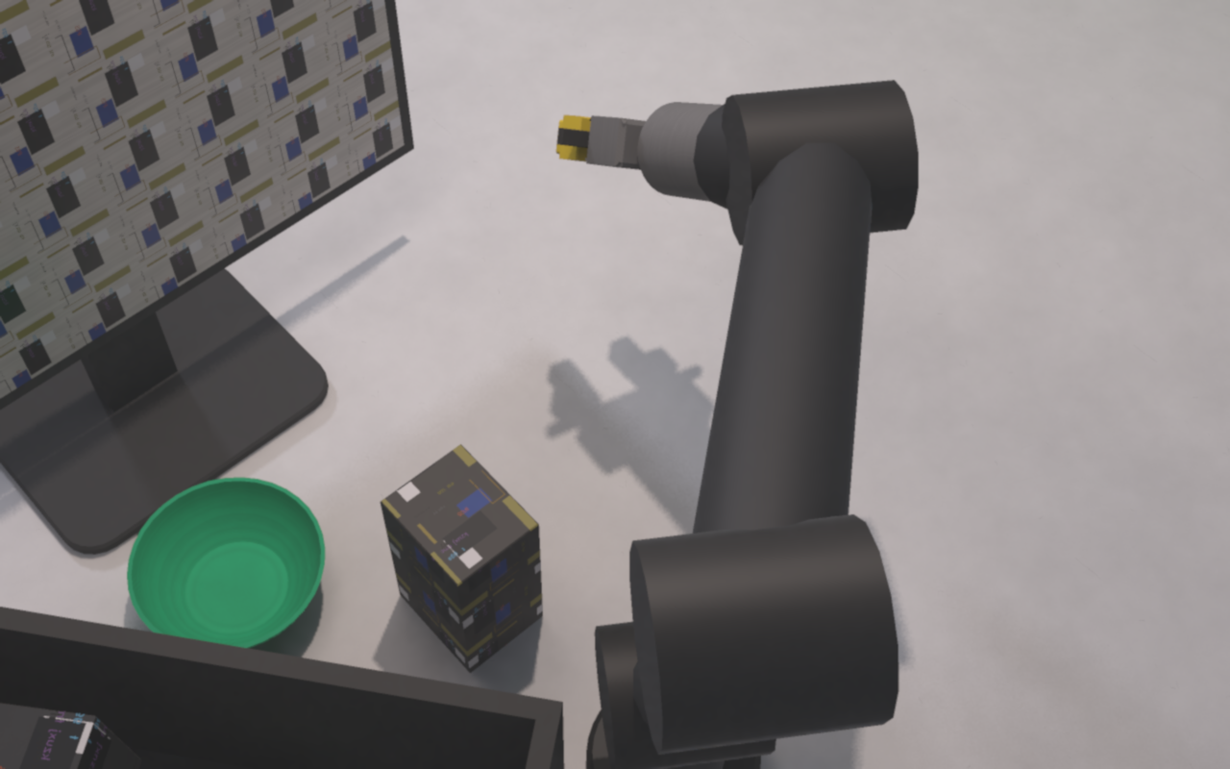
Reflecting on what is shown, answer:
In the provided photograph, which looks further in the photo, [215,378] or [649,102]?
[649,102]

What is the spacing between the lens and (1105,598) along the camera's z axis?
3.527ft

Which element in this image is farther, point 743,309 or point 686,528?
point 686,528

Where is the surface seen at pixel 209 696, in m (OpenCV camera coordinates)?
(-0.234, 0.180, 0.896)

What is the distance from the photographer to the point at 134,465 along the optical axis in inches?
43.59

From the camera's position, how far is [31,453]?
3.646 feet

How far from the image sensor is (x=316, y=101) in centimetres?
105.3

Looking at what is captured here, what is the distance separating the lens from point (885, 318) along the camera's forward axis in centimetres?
120.6

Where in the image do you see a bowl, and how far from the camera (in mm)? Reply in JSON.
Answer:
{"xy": [227, 562], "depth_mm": 1072}

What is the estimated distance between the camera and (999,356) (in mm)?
1188

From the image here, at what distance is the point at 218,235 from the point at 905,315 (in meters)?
0.520

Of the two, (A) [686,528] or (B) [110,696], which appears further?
(A) [686,528]

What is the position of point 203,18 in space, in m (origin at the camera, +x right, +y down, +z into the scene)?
(-0.248, -0.220, 0.933)

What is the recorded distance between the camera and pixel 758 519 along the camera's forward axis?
2.033ft

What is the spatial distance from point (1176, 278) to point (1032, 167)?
15.1 cm

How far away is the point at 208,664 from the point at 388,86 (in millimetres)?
443

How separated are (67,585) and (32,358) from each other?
162mm

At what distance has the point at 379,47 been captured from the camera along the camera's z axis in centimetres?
106.3
